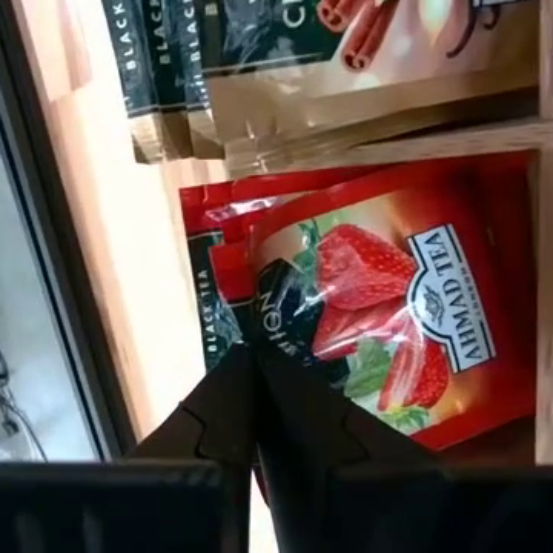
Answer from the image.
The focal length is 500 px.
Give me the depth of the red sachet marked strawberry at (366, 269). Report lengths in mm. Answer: 108 mm
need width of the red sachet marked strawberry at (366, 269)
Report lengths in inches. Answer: 0.8 in
